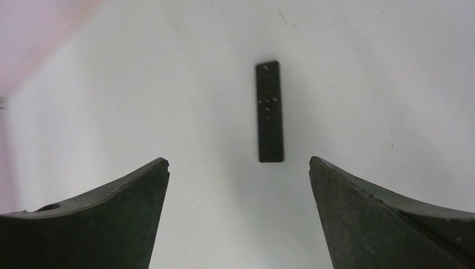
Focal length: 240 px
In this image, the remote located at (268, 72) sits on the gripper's right.
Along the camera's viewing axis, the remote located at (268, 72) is 37 cm out.
